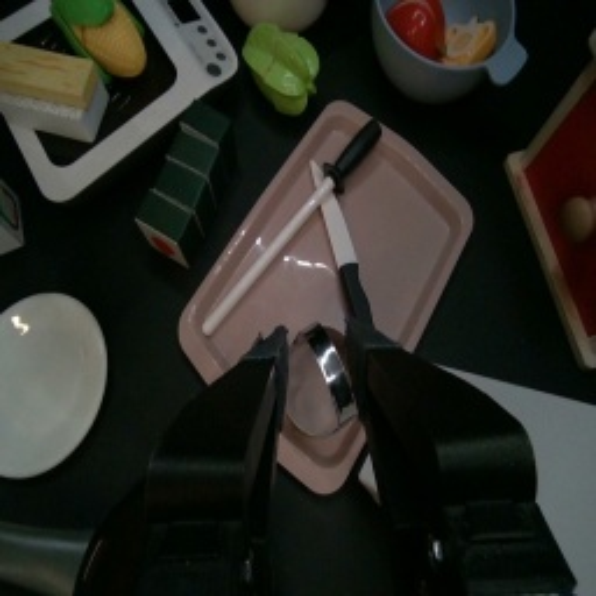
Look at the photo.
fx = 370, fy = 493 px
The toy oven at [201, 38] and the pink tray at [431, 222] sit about 23.7 cm from each other.
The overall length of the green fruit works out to 6.9 cm.
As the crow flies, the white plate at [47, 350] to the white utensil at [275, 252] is 18.1 cm.
